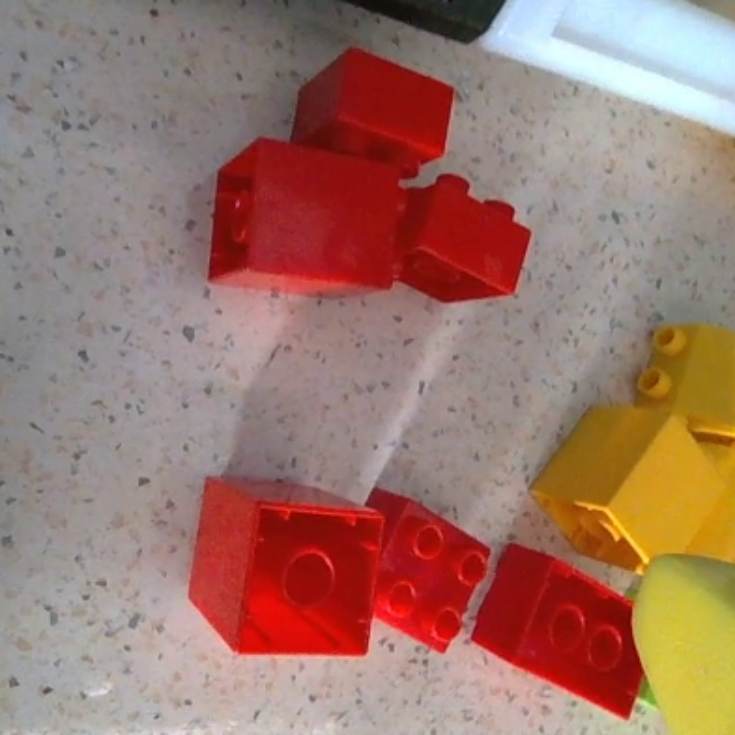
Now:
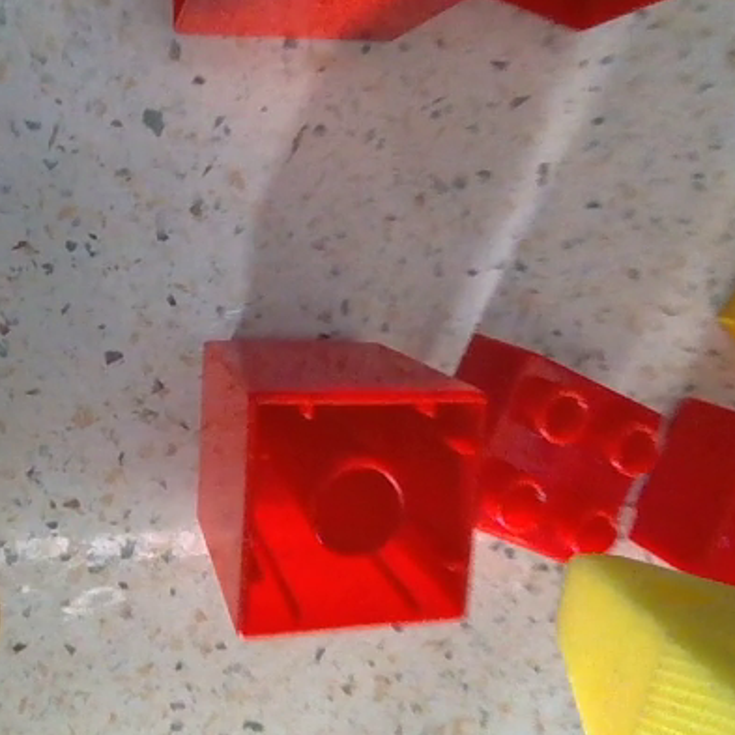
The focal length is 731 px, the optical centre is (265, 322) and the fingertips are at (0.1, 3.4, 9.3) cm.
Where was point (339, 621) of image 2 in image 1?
[293, 650]
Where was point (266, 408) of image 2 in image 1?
[264, 510]
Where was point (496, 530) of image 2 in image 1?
[384, 616]
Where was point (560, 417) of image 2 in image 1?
[425, 541]
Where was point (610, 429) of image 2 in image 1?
[456, 552]
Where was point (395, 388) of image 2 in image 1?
[334, 506]
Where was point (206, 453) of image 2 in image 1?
[197, 552]
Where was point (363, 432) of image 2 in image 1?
[314, 532]
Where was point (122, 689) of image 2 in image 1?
[115, 731]
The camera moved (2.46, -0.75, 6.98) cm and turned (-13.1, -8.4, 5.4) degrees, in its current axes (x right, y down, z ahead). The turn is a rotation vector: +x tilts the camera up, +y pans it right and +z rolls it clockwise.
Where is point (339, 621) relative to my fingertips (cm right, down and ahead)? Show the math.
In image 1: (293, 650)
Lens distortion: small
Without the rotation = (293, 650) rotated by (13.1, 8.4, -5.4) degrees = (418, 460)
Disparity in y = 460 − 621 = -161 px
Pixels from centre = 460 − 322 = 138 px
Depth = (focal length × move down − pixels from centre × move ahead) / disparity = (731 × (-0.75) − 138 × 6.98) / (-161) = (-548.25 − 963.24) / (-161) = -1511.49 / (-161) = 9.4 cm
Right of the camera = (x − centre x) × depth / focal length = (339 − 265) × 9.4 / 731 = 1.0 cm
Down from the camera = (y − centre y) × depth / focal length = (621 − 322) × 9.4 / 731 = 3.8 cm
From the fingertips = (right, down, depth) − fingertips = (1.0, 3.8, 9.4) − (0.1, 3.4, 9.3) = (0.9, 0.4, 0.1) cm
Between the fingers? yes
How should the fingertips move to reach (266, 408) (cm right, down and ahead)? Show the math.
In image 1: (264, 510)
Lens distortion: small
Without the rotation = (264, 510) rotated by (13.1, 8.4, -5.4) degrees = (380, 334)
Disparity in x = 380 − 266 = 114 px
Pixels from centre = 380 − 265 = 115 px
Depth = (focal length × move right − pixels from centre × move ahead) / disparity = (731 × 2.46 − 115 × 6.98) / 114 = (1798.26 − 802.7) / 114 = 995.56 / 114 = 8.7 cm
Right of the camera = (x − centre x) × depth / focal length = (266 − 265) × 8.7 / 731 = 0.0 cm
Down from the camera = (y − centre y) × depth / focal length = (408 − 322) × 8.7 / 731 = 1.0 cm
From the fingertips = (right, down, depth) − fingertips = (0.0, 1.0, 8.7) − (0.1, 3.4, 9.3) = (-0.1, -2.4, -0.6) cm
Between the fingers? no
